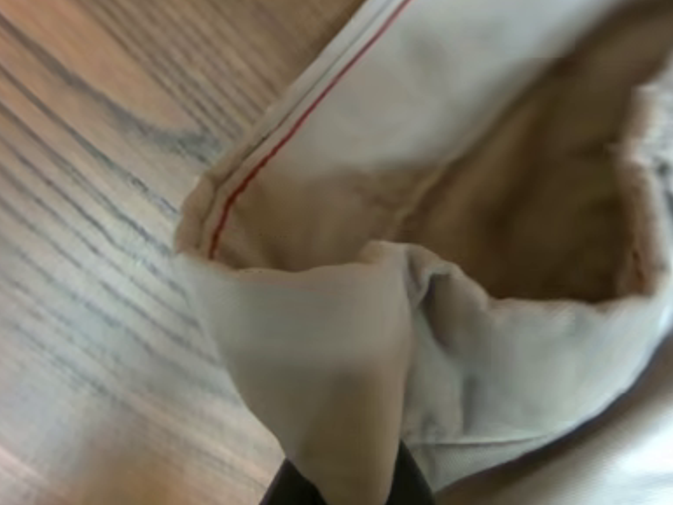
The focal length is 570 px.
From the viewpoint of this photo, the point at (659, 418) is 16 centimeters away.
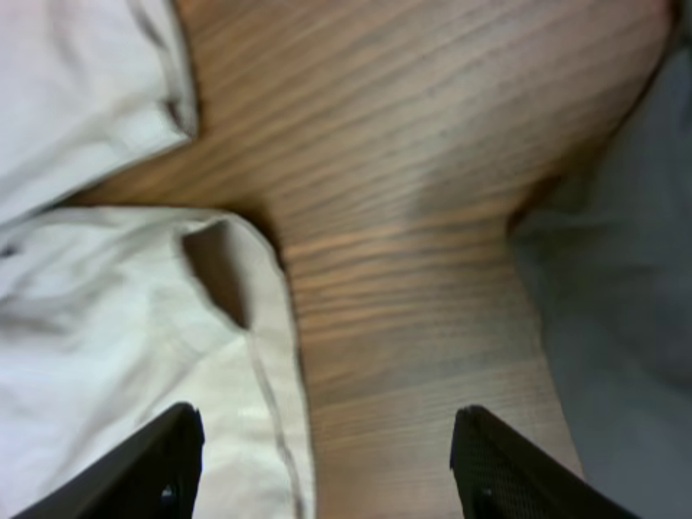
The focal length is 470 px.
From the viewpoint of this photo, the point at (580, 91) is 18 centimeters away.
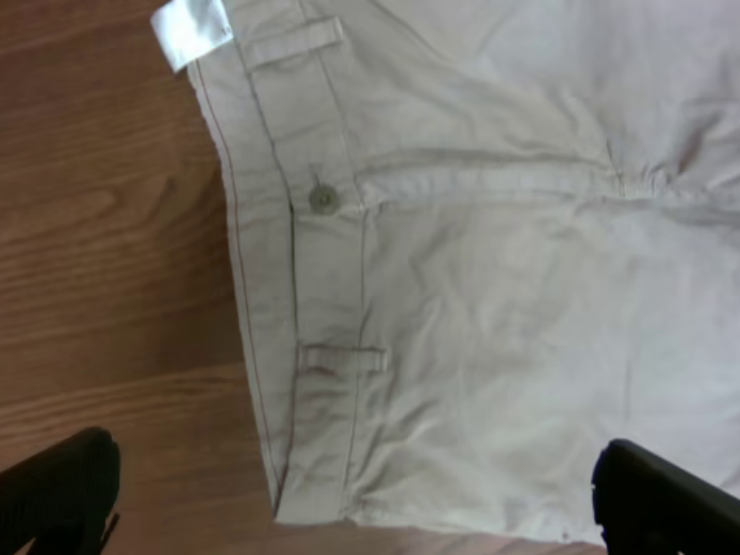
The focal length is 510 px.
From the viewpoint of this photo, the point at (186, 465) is 34 centimeters away.
